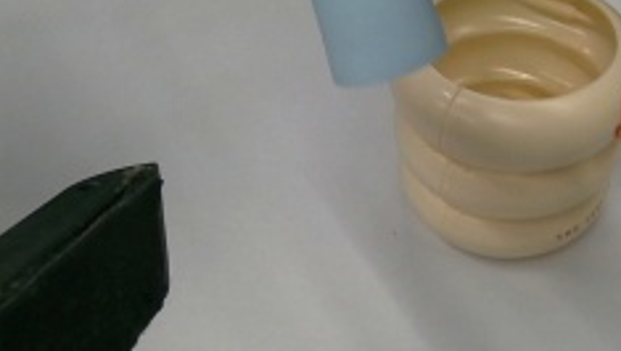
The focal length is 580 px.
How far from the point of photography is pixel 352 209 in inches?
11.88

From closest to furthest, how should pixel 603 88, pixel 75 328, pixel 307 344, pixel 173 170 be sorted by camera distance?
pixel 75 328 < pixel 603 88 < pixel 307 344 < pixel 173 170

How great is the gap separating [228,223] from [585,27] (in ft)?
0.660

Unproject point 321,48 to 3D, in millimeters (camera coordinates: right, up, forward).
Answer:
(8, 86, 388)

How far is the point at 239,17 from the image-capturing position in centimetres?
42.7

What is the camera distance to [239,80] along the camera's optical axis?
38.2cm

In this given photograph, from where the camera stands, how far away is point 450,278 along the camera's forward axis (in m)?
0.267

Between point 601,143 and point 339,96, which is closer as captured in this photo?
point 601,143

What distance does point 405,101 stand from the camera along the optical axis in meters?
0.223

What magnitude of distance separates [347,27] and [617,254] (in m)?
0.191

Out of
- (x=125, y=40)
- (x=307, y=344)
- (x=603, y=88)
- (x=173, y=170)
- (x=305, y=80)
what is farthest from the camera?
(x=125, y=40)

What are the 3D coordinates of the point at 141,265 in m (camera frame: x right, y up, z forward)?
(-0.023, -0.012, 0.085)

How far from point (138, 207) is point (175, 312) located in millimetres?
215

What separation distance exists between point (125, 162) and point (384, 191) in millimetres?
155

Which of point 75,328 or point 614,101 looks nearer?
point 75,328

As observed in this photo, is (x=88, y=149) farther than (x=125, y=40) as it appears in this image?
No

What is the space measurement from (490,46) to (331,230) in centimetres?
12.2

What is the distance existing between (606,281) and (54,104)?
0.348m

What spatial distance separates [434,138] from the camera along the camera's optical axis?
0.218m

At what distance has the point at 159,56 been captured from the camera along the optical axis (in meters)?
0.412

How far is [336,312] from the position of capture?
0.882 ft

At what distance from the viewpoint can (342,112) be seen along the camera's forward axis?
346 mm

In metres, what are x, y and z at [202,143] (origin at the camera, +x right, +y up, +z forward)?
(-0.063, 0.019, 0.351)
